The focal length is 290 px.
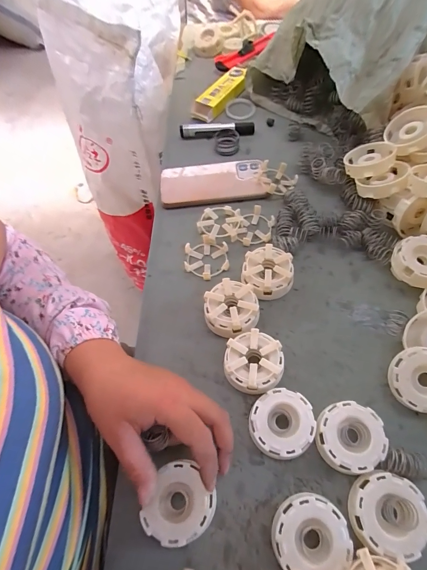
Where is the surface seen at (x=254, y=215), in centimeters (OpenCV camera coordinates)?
(6.5, -9.8, 44.7)

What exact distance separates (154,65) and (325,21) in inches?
11.86

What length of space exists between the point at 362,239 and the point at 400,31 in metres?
0.317

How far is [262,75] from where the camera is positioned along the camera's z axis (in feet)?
1.914

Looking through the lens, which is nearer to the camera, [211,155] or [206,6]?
[211,155]

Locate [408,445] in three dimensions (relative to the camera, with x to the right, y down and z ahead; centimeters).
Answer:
(20.1, 16.5, 26.5)

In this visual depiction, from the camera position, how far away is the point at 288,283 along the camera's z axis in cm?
36.4

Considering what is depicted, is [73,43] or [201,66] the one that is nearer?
[73,43]

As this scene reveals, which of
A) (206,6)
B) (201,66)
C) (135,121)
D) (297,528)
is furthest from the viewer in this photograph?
(206,6)

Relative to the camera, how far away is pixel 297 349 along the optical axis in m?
0.334

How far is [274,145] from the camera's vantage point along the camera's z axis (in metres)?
0.538

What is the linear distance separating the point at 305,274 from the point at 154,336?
0.698 ft

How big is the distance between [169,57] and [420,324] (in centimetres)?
77.5

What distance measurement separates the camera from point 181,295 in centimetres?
39.1

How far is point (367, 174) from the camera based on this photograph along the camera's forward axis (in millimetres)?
411

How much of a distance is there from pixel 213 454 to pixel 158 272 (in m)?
0.250

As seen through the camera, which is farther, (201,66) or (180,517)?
(201,66)

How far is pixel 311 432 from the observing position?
266 millimetres

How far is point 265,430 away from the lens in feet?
0.895

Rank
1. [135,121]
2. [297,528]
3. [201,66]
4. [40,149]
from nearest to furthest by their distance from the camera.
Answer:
[297,528] < [135,121] < [201,66] < [40,149]

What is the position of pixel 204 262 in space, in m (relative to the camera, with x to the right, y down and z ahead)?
(-0.008, -0.027, 0.415)

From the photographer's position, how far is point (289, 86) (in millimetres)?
575

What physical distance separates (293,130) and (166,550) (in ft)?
2.044
